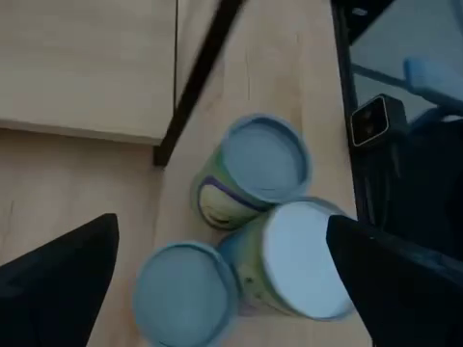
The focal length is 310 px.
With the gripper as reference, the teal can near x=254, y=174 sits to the right.
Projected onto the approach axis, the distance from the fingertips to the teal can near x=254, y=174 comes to 9cm.
